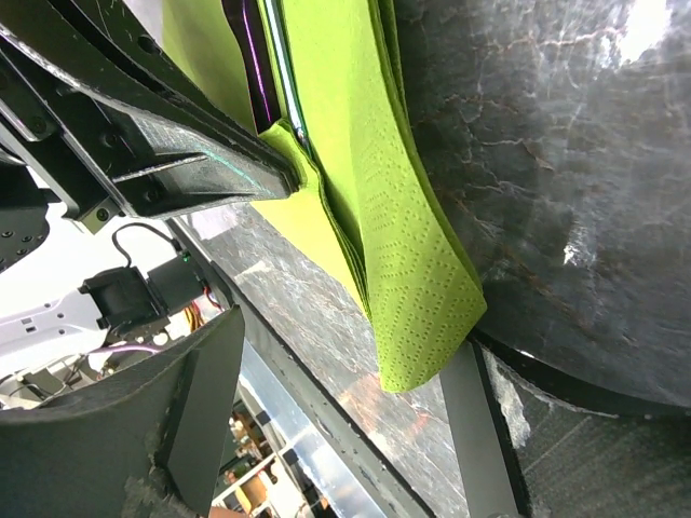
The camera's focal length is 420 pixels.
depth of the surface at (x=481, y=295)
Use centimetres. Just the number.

10.3

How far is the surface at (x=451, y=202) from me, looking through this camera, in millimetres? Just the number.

118

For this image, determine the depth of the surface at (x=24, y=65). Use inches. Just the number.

6.0

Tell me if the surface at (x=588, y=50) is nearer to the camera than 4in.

Yep

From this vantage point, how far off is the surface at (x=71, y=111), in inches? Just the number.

6.5

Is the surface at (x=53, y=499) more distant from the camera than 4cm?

Yep

